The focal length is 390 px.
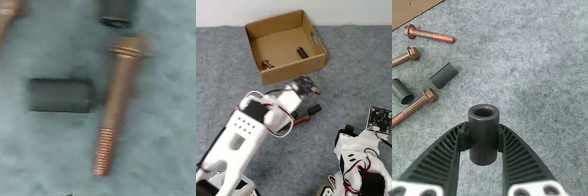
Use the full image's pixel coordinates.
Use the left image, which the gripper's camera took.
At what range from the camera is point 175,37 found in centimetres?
21.5

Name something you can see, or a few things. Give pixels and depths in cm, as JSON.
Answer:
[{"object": "sleeve", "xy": [61, 95], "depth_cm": 20.6}]

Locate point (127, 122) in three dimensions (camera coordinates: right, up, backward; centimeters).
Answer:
(1.6, -1.3, -21.5)

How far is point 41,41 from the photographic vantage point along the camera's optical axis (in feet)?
0.740

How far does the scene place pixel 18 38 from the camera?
22.8 centimetres

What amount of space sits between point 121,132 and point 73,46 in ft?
0.180

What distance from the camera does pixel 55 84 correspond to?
0.683 ft

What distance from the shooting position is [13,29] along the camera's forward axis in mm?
229

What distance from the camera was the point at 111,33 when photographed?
0.220m

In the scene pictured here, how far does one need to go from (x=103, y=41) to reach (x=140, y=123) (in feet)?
0.162

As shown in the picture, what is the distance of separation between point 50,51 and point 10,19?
1.06 inches

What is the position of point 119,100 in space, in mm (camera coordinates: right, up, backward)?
(11, -1, -207)

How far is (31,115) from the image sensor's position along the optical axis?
223mm

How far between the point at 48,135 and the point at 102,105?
35 mm

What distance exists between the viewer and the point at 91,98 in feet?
0.681
